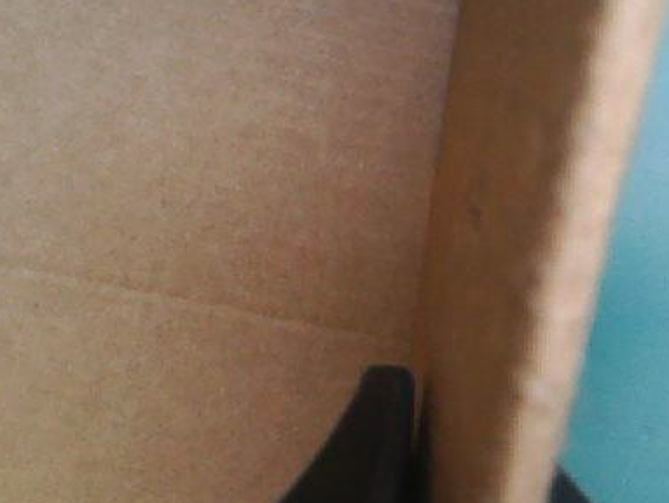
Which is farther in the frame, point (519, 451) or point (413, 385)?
point (413, 385)

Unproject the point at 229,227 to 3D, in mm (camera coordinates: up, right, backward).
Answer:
(4, -18, -148)

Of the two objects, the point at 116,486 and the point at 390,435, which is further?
the point at 116,486

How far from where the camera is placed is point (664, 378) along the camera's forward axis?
0.539 ft

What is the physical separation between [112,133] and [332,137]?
37mm

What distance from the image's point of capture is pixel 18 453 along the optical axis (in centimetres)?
16.6

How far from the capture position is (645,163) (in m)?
0.160

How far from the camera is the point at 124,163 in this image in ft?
0.488

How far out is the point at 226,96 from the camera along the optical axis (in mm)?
144

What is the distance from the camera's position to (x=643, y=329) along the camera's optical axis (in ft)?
0.537

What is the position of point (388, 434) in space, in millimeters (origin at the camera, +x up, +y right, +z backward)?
(-21, 6, -99)

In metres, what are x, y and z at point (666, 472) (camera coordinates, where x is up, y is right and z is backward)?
(-0.043, 0.065, -0.167)

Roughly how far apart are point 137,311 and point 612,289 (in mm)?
88

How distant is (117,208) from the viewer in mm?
151

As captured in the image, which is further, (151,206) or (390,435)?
(151,206)

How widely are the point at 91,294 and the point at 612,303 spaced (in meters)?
0.096

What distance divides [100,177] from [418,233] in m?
0.054

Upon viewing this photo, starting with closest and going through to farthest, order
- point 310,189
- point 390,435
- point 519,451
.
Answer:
1. point 519,451
2. point 390,435
3. point 310,189

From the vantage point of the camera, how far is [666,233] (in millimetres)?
161

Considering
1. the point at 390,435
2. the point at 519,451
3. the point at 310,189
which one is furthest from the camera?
the point at 310,189

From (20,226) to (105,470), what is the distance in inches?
1.82

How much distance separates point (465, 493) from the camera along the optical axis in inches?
2.99
